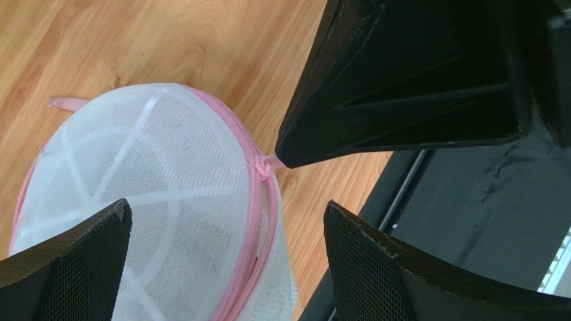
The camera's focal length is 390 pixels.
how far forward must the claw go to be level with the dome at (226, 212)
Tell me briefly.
11 millimeters from the fingertips.

